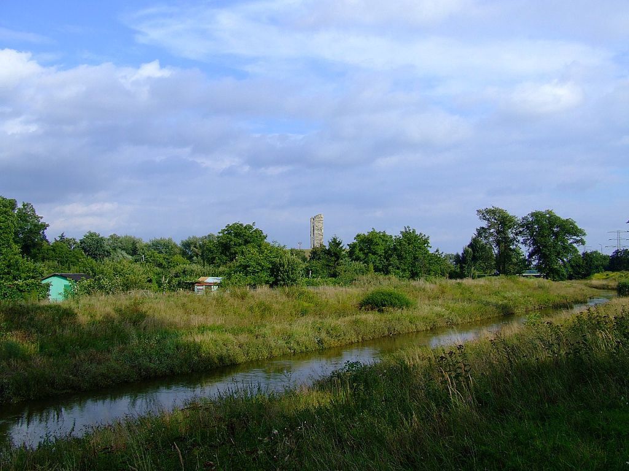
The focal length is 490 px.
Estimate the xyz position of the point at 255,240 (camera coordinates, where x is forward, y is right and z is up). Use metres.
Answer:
(48.66, -5.81, -0.46)

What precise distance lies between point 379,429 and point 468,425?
3.43 ft

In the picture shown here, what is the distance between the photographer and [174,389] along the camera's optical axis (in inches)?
568

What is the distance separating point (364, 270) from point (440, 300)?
31.9ft

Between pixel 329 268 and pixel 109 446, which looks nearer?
pixel 109 446

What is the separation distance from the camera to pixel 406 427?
5.81 meters

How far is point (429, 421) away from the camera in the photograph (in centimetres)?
621

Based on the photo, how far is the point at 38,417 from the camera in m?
11.9

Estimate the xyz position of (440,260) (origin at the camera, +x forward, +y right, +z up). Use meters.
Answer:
(51.91, 13.27, -2.63)

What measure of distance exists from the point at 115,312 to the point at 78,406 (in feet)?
26.8

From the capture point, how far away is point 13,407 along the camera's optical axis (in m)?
12.9

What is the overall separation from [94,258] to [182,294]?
5568 cm

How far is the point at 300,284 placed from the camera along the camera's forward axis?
102 feet

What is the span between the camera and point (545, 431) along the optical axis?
523 centimetres

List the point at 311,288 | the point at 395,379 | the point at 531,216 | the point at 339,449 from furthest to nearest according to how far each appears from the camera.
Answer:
the point at 531,216, the point at 311,288, the point at 395,379, the point at 339,449

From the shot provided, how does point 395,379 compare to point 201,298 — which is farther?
point 201,298

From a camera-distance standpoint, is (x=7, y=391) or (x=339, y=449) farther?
(x=7, y=391)

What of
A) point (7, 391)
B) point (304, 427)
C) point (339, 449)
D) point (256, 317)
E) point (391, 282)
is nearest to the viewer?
point (339, 449)

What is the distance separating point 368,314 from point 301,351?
7.75 m

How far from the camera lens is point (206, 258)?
2068 inches

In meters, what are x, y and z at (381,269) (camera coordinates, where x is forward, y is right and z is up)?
(47.34, 6.48, -3.28)

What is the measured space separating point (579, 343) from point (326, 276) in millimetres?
34356

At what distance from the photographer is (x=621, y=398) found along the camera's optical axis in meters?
5.65
